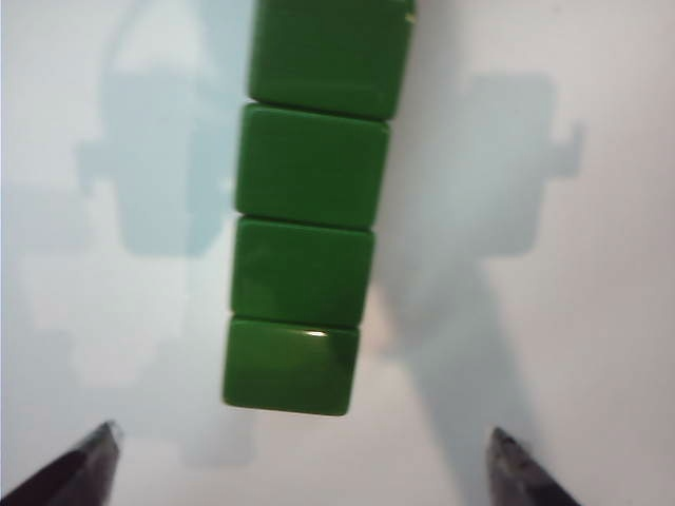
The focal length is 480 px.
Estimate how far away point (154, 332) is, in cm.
20.4
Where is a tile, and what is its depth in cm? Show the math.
Pixel: (310, 166)
Edges: (240, 157), (381, 178)
Apparent span = sqrt((381 - 240)**2 + (178 - 157)**2) = 143 px
Physical span ~ 4.2 cm
Depth = focal length * physical span / apparent span = 480 * 4.2 / 143 = 14.1 cm
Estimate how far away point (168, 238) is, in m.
0.193
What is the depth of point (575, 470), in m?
0.224
